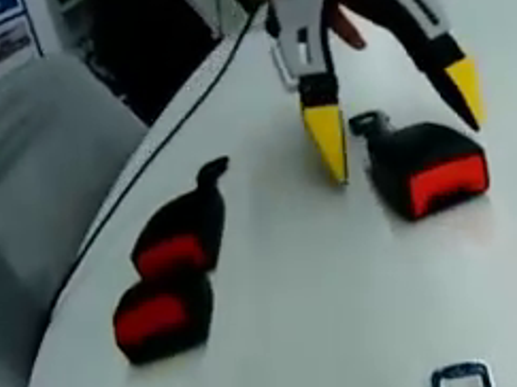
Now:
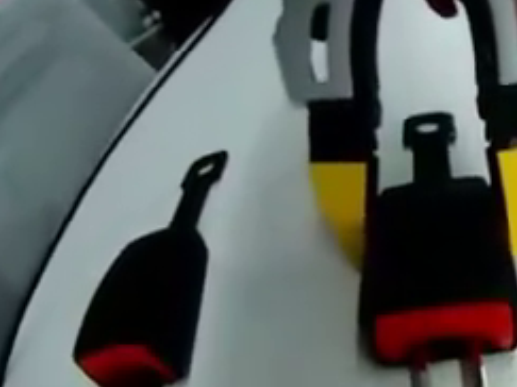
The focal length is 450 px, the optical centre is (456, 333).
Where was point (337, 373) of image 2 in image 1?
[321, 243]
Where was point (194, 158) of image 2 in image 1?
[202, 165]
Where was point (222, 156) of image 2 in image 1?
[224, 159]
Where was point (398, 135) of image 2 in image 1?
[350, 128]
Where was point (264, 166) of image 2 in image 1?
[257, 161]
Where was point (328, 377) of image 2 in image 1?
[316, 246]
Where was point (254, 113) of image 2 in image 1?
[242, 134]
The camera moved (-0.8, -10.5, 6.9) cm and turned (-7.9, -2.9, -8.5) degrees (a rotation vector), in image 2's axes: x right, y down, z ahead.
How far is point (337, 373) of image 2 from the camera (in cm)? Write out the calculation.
Same point in image 1: (321, 243)
Lens distortion: too large to triangulate
Depth ≈ 15.8 cm
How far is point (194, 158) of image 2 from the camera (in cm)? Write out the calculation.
Same point in image 1: (202, 165)
Lens distortion: too large to triangulate
Depth ≈ 24.1 cm
